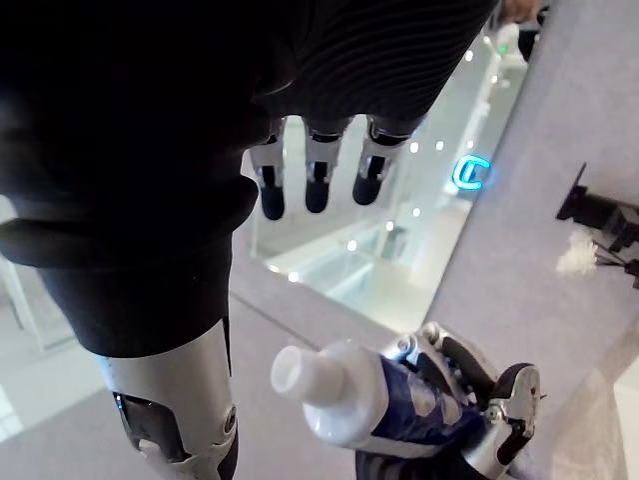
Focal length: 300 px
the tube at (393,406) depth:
6.6 inches.
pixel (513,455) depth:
8.4 inches.
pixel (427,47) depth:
2.4 inches.
